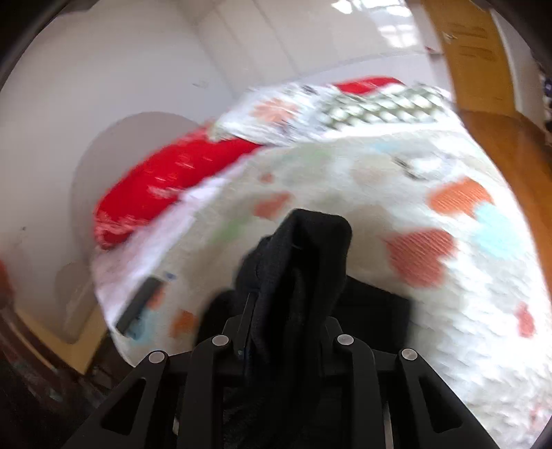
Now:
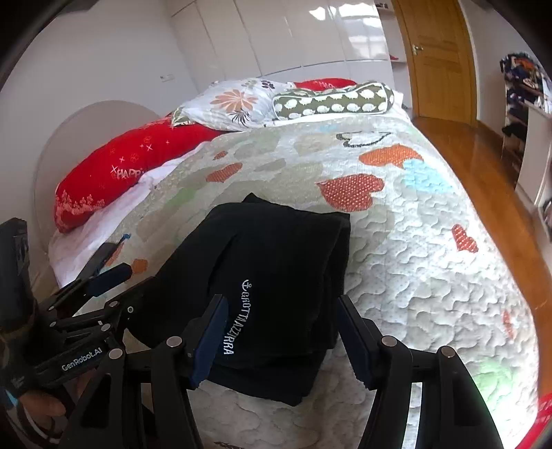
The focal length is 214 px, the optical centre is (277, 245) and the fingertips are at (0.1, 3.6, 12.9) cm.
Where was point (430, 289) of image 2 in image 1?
[484, 394]
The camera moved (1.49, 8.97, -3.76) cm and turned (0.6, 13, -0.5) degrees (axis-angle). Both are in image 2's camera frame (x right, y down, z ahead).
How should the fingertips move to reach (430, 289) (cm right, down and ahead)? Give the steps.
Same point in image 1: (484, 394)
Lens distortion: too large to triangulate
Depth ≈ 15.2 cm
Right of the camera ≈ 13.7 cm
Down from the camera ≈ 3.9 cm
From the fingertips = (right, down, depth) - fingertips = (13.7, 3.9, 15.2) - (0.1, 3.6, 12.9) = (13.6, 0.3, 2.3) cm
Between the fingers? no
